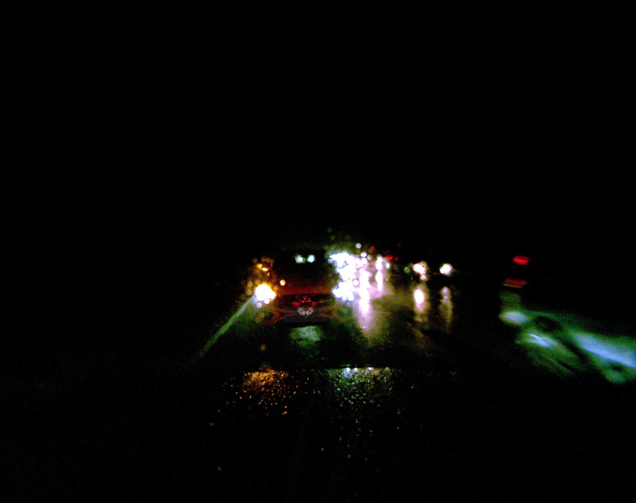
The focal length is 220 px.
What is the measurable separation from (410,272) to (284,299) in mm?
9408

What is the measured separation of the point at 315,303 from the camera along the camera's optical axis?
3.75 m

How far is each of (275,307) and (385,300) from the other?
4898 millimetres

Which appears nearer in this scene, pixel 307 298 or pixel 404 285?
pixel 307 298

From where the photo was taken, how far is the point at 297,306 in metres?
3.78

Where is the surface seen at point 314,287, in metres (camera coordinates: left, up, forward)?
(0.09, -0.63, 4.19)

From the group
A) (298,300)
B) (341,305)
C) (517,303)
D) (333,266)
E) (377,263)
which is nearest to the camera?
(517,303)

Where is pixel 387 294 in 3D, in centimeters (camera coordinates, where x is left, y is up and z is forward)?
(-232, -136, 758)

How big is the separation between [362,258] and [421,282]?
10.0 m

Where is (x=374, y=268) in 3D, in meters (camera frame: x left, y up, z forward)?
(-5.08, -1.32, 20.53)

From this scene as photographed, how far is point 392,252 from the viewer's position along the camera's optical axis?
2624 inches

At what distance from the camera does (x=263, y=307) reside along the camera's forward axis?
4040mm

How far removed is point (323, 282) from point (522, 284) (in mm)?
2941

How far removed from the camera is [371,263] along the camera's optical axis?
20.7 m

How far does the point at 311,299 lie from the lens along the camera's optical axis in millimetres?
3800

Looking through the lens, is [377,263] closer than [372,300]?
No

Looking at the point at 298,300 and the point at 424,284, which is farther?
the point at 424,284

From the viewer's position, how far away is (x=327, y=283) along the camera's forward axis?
14.7ft

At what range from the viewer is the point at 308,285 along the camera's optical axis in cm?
426

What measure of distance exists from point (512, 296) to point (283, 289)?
3.33m

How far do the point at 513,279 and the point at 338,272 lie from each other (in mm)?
2724

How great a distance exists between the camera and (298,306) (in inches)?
148

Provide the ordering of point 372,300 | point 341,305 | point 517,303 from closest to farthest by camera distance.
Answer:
1. point 517,303
2. point 341,305
3. point 372,300
